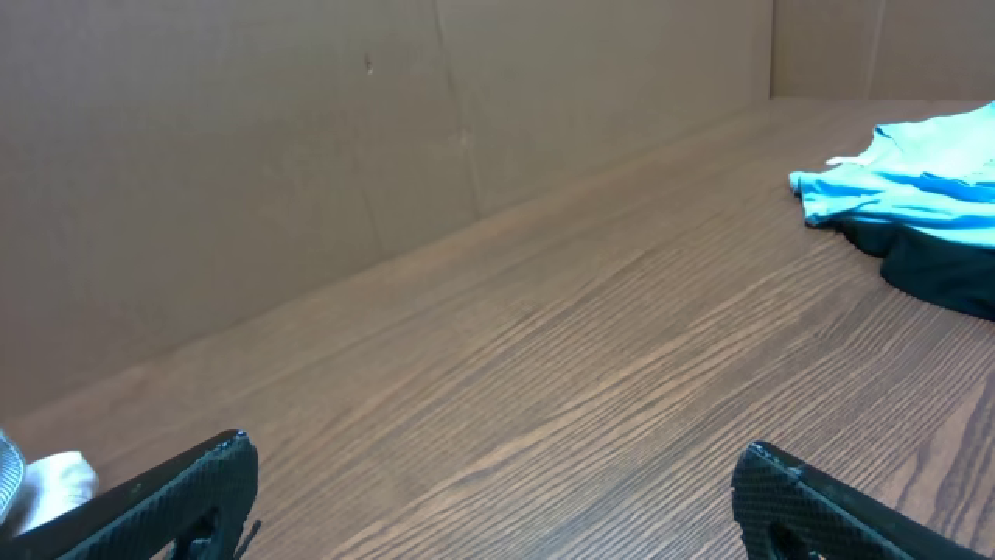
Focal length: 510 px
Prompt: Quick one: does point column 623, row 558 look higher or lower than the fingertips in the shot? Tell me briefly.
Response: In the shot, point column 623, row 558 appears lower than the fingertips.

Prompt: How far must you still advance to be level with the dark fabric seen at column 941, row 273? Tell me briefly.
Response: 0.276 m more.

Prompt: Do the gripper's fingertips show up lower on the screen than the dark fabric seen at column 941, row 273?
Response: Yes.

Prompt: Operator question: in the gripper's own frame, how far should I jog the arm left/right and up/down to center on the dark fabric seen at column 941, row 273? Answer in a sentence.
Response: It's 0.339 m to the right and 0.090 m down.

